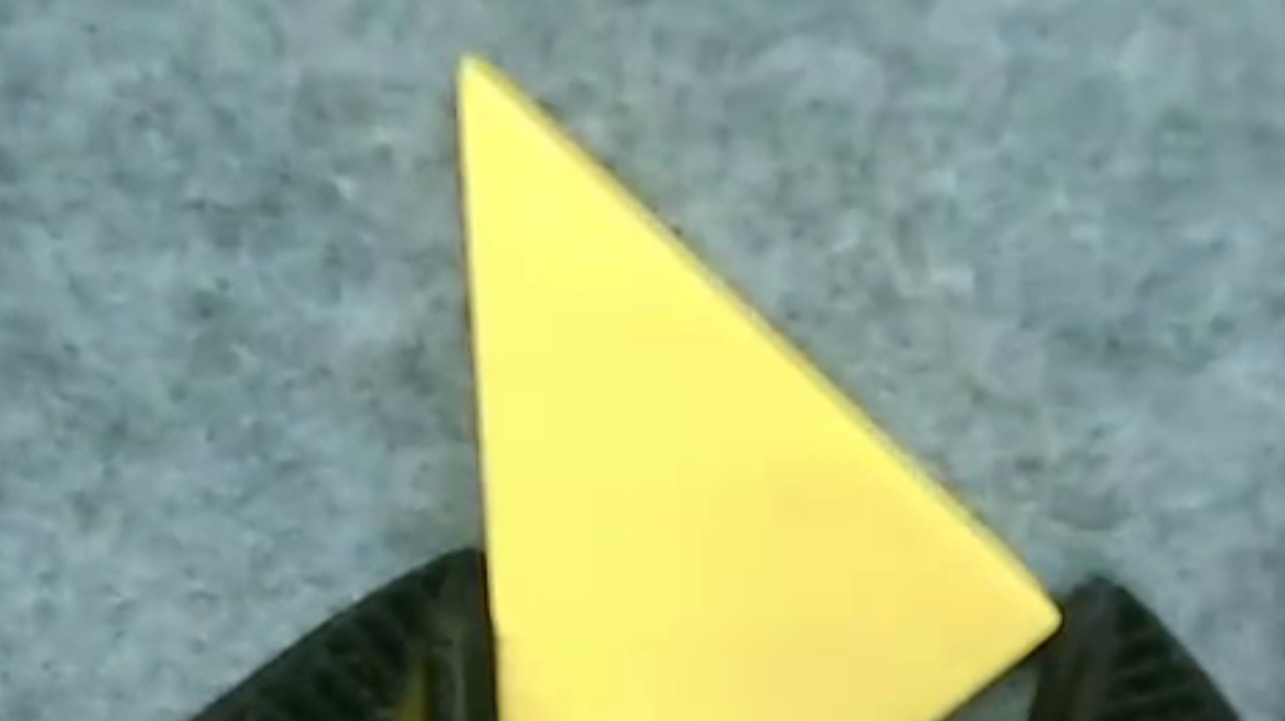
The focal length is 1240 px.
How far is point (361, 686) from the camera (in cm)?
9.9
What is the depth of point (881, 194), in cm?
9.9
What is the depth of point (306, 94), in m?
0.097
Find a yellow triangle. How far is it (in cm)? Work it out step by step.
Location: (747, 604)
Edge pixels: (487, 536), (956, 505)
Apparent size = sqrt((956 - 487)^2 + (536 - 505)^2) = 470 px
Actual size: about 3.9 cm
Distance = focal length * actual size / apparent size = 1240 * 3.9 / 470 = 10.3 cm
